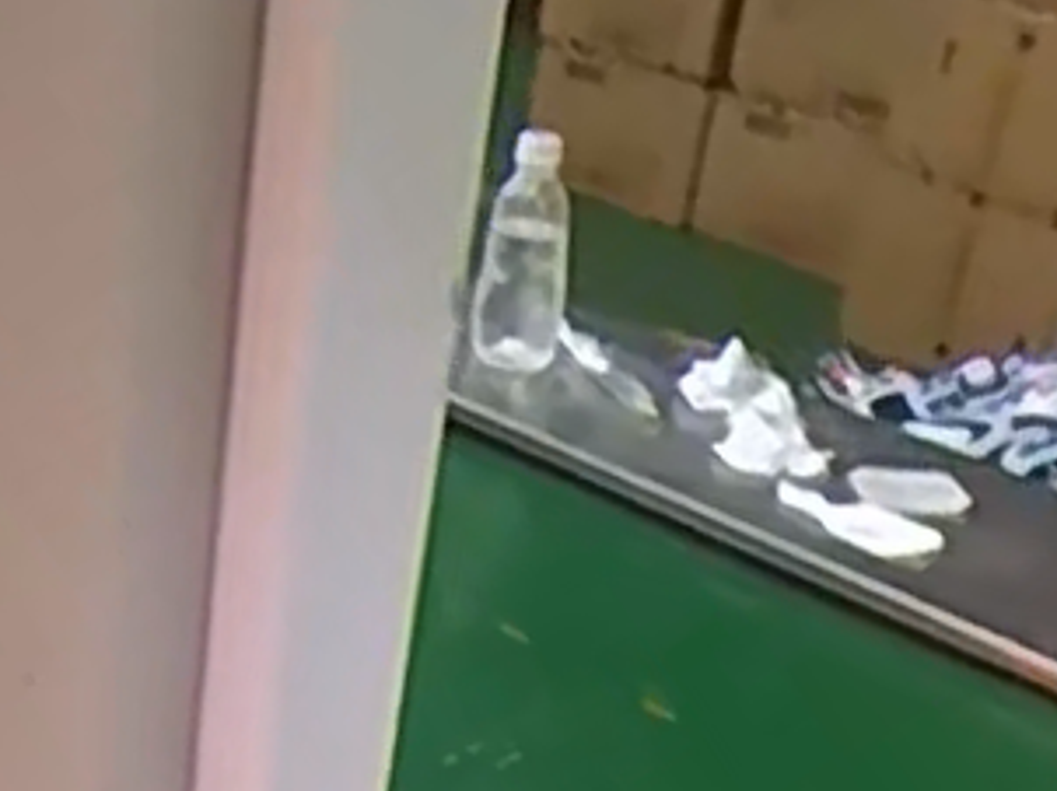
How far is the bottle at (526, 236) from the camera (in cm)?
134.4
